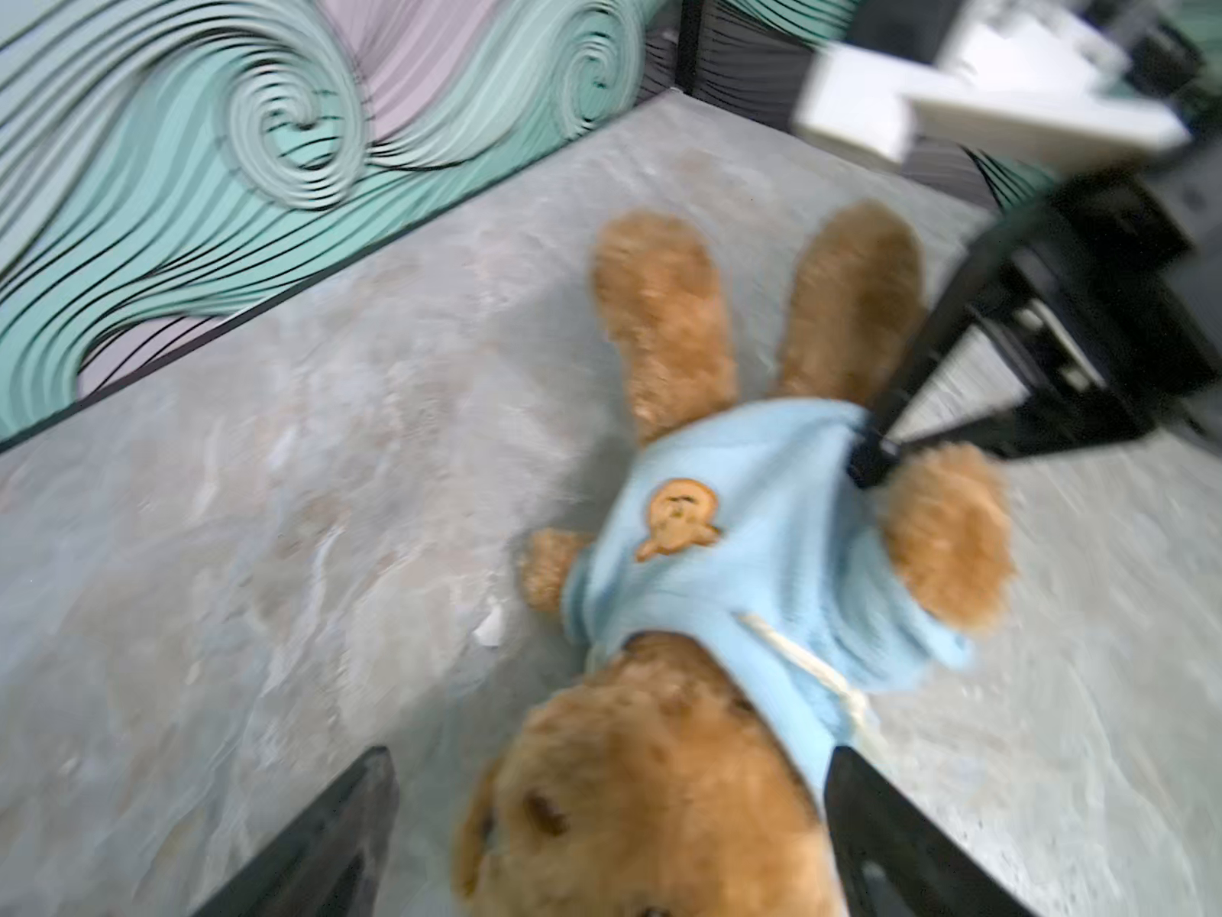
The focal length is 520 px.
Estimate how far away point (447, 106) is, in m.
0.48
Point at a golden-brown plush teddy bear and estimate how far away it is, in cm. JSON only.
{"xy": [641, 792], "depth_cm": 13.4}
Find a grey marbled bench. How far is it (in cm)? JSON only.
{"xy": [205, 594], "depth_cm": 27.7}
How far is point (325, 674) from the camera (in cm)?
25.4
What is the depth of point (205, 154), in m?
0.37
